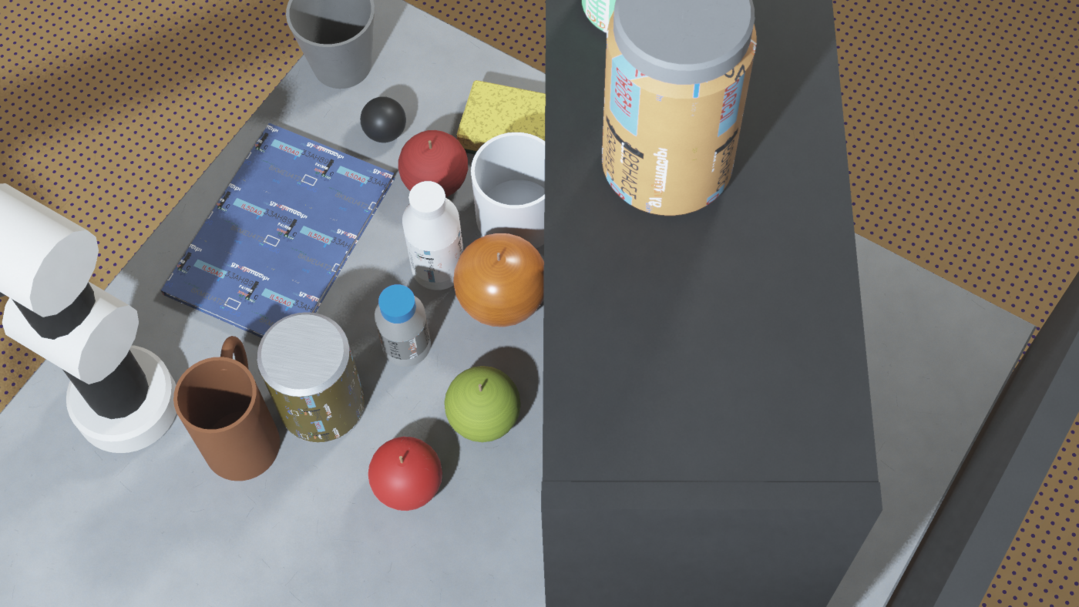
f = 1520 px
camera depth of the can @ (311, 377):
1.20 meters
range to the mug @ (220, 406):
1.28 meters
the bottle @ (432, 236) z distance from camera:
1.28 meters
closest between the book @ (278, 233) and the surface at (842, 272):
The surface at (842, 272)
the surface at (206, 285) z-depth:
1.35 meters
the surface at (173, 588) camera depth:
1.24 meters
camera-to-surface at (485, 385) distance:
1.25 meters
